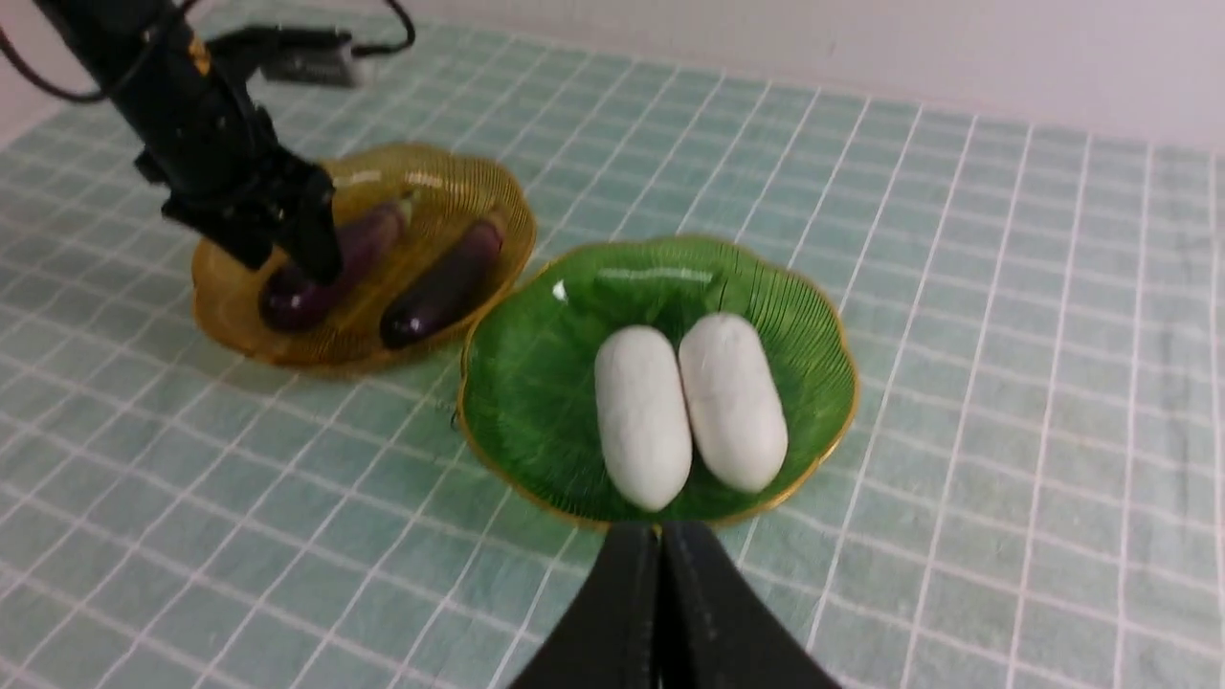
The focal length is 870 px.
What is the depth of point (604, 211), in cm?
72.6
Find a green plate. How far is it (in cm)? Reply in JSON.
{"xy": [653, 283], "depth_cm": 61.6}
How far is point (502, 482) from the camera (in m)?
0.531
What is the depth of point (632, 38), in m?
0.898
